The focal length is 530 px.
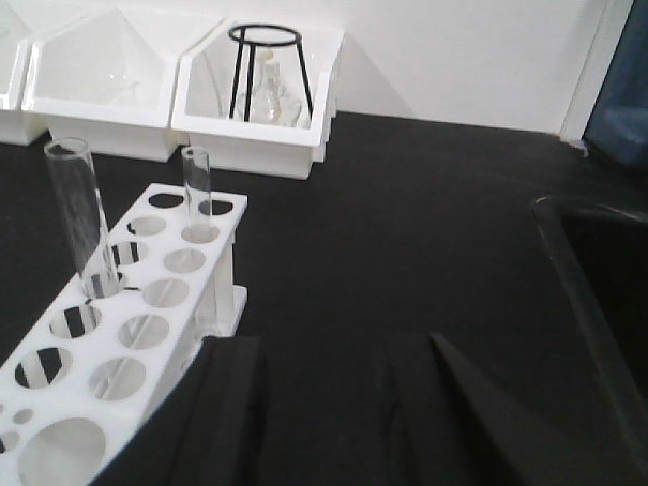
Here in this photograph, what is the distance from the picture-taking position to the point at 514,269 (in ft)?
1.59

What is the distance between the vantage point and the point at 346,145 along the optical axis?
66.7 centimetres

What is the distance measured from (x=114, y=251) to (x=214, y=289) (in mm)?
71

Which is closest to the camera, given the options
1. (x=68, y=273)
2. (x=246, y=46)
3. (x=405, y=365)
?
(x=405, y=365)

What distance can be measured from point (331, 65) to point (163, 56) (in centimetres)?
28.4

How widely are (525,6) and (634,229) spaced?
304 millimetres

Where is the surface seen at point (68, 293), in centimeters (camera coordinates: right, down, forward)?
(-13.1, 2.6, 27.4)

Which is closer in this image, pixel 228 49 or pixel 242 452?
pixel 242 452

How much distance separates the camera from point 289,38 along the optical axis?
0.62 m

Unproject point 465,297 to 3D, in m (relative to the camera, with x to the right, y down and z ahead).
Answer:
(0.118, 0.045, 0.448)

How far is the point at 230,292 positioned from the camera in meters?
0.37

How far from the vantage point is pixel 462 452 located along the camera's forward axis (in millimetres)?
84

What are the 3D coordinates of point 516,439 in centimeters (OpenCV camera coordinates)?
(2.9, 2.9, 8.0)

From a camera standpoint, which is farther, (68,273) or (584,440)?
(68,273)

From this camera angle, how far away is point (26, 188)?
52.9 cm

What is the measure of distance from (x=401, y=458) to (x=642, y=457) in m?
0.32

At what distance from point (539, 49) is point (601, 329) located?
413 mm

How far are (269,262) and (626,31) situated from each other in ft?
1.72

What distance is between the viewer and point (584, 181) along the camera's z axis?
63.0 cm

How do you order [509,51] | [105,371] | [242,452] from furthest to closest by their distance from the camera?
1. [509,51]
2. [105,371]
3. [242,452]

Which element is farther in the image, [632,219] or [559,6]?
[559,6]

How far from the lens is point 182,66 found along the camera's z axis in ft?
1.80

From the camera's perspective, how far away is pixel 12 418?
0.712 feet
